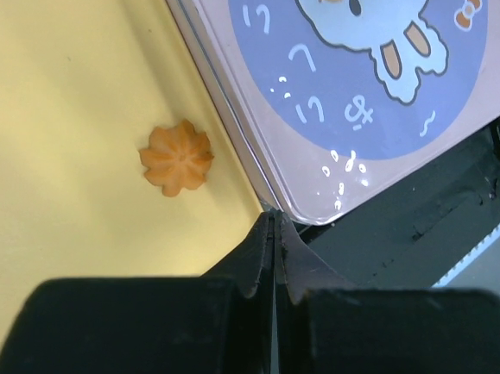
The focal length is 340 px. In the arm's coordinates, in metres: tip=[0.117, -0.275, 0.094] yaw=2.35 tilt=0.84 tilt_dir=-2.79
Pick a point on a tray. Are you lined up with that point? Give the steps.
Tray: at (70, 83)
Where the gripper would land, going straight down: (226, 192)
Gap right in the picture ≈ -0.085 m
Gap up in the picture ≈ 0.067 m
Picture right, in the arm's axes = (cos(yaw), sin(yaw)) = (cos(2.35), sin(2.35)) = (-0.703, 0.711)
Picture up, in the arm's axes = (-sin(yaw), cos(yaw)) = (-0.711, -0.703)
Move = gap right × picture right + gap up × picture up = -0.085 × (-0.703, 0.711) + 0.067 × (-0.711, -0.703) = (0.012, -0.108) m
Target = tip + move = (0.117, -0.275) + (0.012, -0.108) = (0.129, -0.383) m
Length of the move = √(0.012² + (-0.108)²) = 0.109 m
Lined up (within 0.02 m)? 0.109 ≥ 0.02, so no
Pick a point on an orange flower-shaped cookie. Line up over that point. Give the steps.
Orange flower-shaped cookie: at (174, 156)
Where the gripper would land, going straight down: (226, 192)
Gap right in the picture ≈ -0.033 m
Gap up in the picture ≈ 0.026 m
Picture right, in the arm's axes = (cos(yaw), sin(yaw)) = (cos(2.35), sin(2.35)) = (-0.703, 0.711)
Picture up, in the arm's axes = (-sin(yaw), cos(yaw)) = (-0.711, -0.703)
Move = gap right × picture right + gap up × picture up = -0.033 × (-0.703, 0.711) + 0.026 × (-0.711, -0.703) = (0.005, -0.042) m
Target = tip + move = (0.117, -0.275) + (0.005, -0.042) = (0.122, -0.317) m
Length of the move = √(0.005² + (-0.042)²) = 0.042 m
Lined up already (within 0.02 m)? 0.042 ≥ 0.02, so no
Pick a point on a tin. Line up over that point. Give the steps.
Tin: at (371, 73)
Where the gripper would land, going straight down: (226, 192)
Gap right in the picture ≈ 0.065 m
Gap up in the picture ≈ 0.070 m
Picture right, in the arm's axes = (cos(yaw), sin(yaw)) = (cos(2.35), sin(2.35)) = (-0.703, 0.711)
Picture up, in the arm's axes = (-sin(yaw), cos(yaw)) = (-0.711, -0.703)
Move = gap right × picture right + gap up × picture up = 0.065 × (-0.703, 0.711) + 0.070 × (-0.711, -0.703) = (-0.095, -0.003) m
Target = tip + move = (0.117, -0.275) + (-0.095, -0.003) = (0.022, -0.278) m
Length of the move = √((-0.095)² + (-0.003)²) = 0.095 m
Lined up already (within 0.02 m)? 0.095 ≥ 0.02, so no
